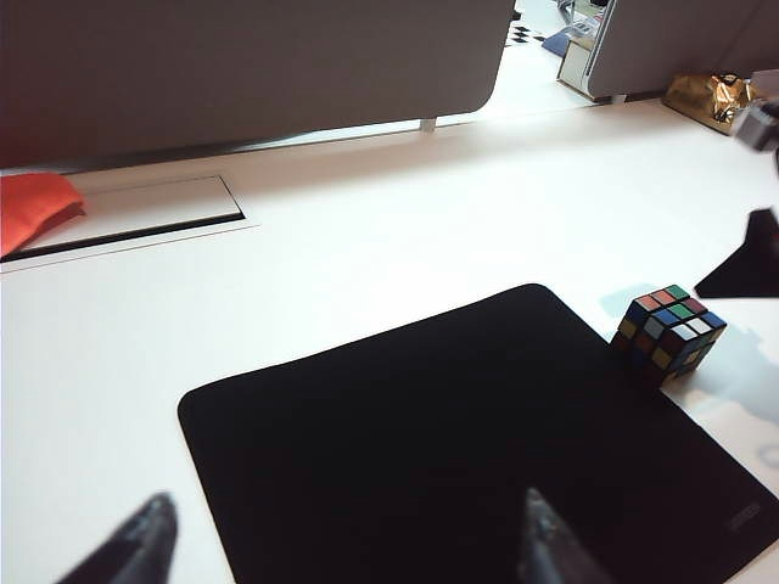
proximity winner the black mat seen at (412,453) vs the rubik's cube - the black mat
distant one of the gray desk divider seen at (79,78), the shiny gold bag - the shiny gold bag
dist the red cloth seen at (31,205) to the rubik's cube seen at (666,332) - 58.7 centimeters
